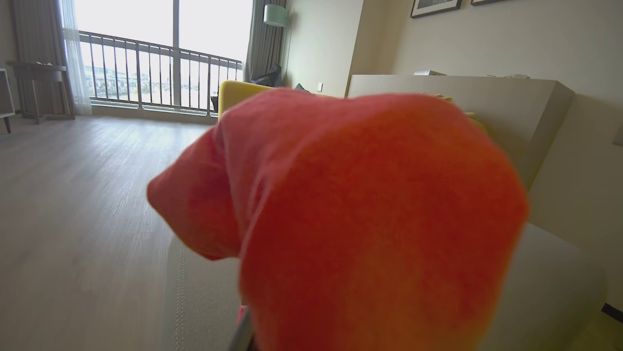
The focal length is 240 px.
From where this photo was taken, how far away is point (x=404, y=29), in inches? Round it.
72
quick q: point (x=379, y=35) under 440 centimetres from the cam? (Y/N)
Y
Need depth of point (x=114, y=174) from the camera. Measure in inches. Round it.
55
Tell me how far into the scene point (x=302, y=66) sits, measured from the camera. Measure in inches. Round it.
107
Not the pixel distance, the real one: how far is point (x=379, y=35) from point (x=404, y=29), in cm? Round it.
23
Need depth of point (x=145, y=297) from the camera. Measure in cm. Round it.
70
